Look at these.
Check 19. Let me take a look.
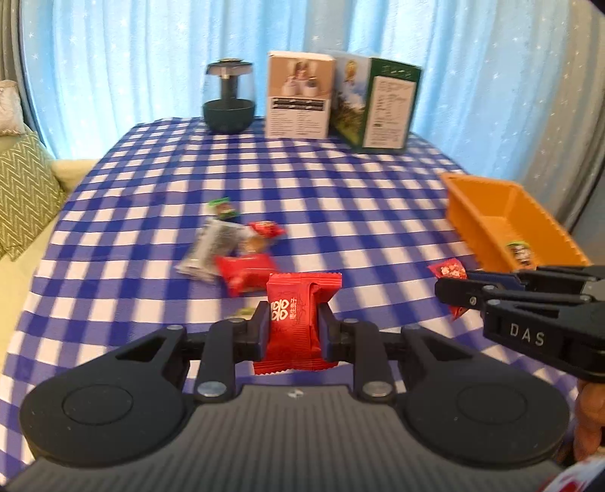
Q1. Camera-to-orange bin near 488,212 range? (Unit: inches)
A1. 16.7 inches

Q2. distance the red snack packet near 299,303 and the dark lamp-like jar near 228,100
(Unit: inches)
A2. 22.6 inches

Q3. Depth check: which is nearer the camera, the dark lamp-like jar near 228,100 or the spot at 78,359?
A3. the spot at 78,359

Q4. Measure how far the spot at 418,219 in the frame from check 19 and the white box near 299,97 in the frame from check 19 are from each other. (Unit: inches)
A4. 13.7 inches

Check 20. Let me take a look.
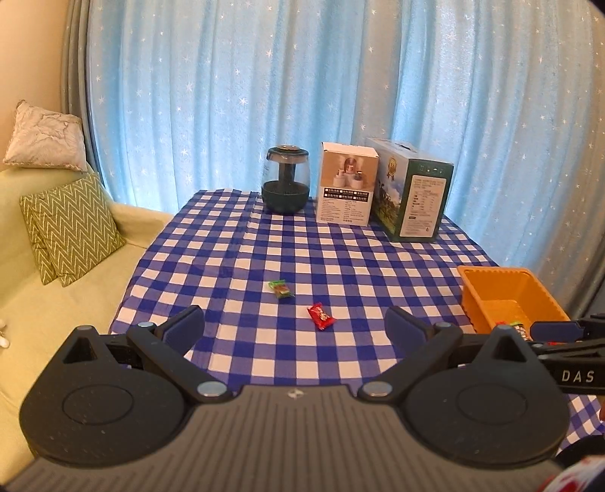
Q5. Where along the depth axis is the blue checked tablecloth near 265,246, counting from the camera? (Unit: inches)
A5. 23.1 inches

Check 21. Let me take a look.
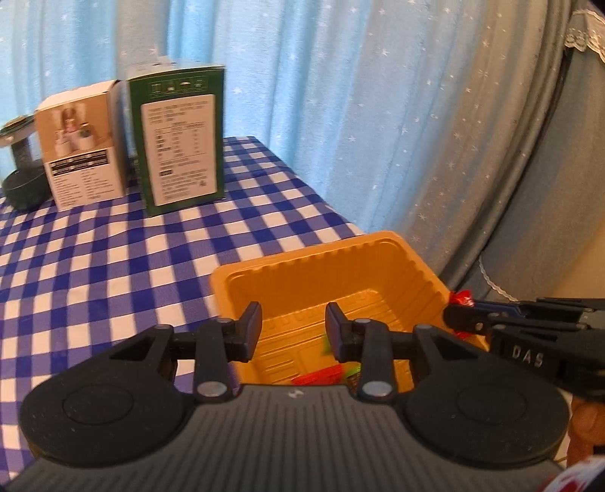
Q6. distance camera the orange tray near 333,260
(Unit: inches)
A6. 11.3 inches

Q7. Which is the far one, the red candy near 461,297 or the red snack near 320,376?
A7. the red snack

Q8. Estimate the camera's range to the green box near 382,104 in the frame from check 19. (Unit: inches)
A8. 19.4 inches

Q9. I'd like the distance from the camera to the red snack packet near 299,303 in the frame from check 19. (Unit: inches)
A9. 5.5 inches

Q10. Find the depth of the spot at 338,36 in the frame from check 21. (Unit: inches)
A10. 21.8 inches

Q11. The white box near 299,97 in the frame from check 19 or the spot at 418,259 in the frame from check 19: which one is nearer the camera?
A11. the spot at 418,259 in the frame from check 19

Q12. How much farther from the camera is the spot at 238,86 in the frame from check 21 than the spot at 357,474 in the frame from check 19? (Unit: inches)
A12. 21.2 inches

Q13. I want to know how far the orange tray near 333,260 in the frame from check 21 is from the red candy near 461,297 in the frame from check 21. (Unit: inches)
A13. 5.4 inches

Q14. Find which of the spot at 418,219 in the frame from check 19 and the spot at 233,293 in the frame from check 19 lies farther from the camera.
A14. the spot at 418,219 in the frame from check 19

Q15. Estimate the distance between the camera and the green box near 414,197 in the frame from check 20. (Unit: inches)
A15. 23.4 inches

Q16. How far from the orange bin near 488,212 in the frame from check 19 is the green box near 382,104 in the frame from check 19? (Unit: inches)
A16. 11.3 inches

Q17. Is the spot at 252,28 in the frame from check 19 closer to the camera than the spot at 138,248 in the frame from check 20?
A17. yes

